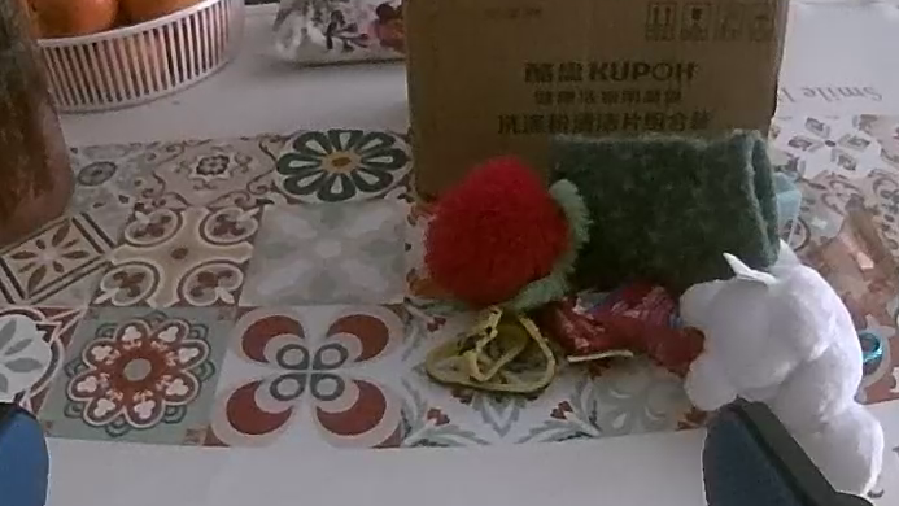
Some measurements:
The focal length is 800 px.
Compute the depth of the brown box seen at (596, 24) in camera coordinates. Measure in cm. The distance from the camera to the brown box seen at (596, 24) is 43.3cm.
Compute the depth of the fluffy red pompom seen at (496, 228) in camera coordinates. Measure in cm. The distance from the camera to the fluffy red pompom seen at (496, 228) is 38.1cm.
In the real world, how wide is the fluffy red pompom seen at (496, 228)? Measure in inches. The real width of the fluffy red pompom seen at (496, 228) is roughly 2.9in.
